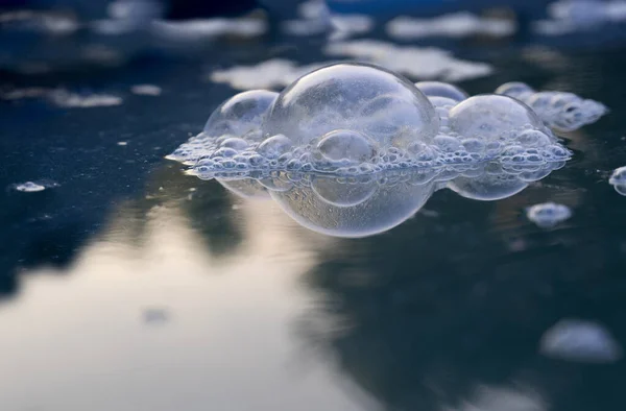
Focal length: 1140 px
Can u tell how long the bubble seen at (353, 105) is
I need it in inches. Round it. 2
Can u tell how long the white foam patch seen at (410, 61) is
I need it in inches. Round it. 3
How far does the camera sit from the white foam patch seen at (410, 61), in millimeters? 486
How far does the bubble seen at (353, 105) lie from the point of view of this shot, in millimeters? 318
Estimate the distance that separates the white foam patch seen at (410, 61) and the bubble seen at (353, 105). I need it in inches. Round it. 7
